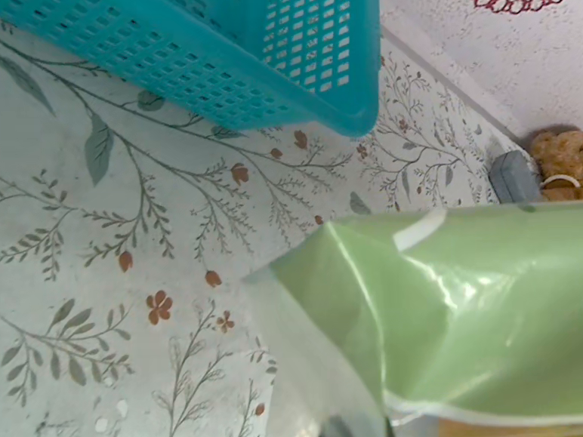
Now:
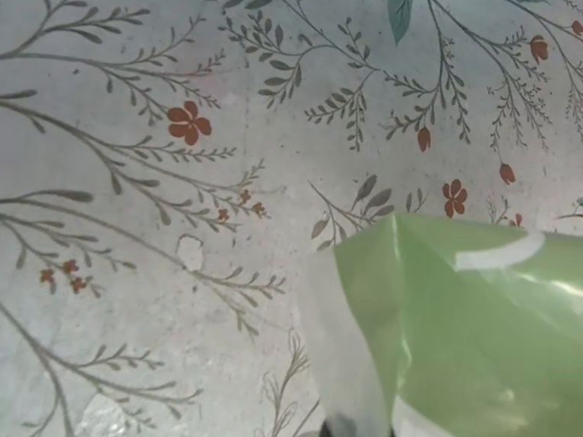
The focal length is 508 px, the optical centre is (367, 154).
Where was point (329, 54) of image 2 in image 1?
[22, 202]
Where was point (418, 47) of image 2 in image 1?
[118, 185]
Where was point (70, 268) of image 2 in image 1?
out of view
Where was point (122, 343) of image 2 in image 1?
out of view
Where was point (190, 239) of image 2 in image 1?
out of view
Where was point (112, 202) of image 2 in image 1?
out of view
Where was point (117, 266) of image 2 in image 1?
out of view
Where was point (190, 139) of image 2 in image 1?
out of view
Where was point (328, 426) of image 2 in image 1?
on the gripper
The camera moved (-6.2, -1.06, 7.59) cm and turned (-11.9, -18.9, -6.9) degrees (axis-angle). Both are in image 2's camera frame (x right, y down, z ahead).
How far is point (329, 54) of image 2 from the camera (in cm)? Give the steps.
Same point in image 1: (22, 202)
Lens distortion: small, but non-square pixels can throw off triangulation
Depth by eye ≈ 21.1 cm
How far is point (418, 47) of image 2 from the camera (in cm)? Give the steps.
Same point in image 1: (118, 185)
Lens distortion: small, but non-square pixels can throw off triangulation
Depth by eye ≈ 23.6 cm
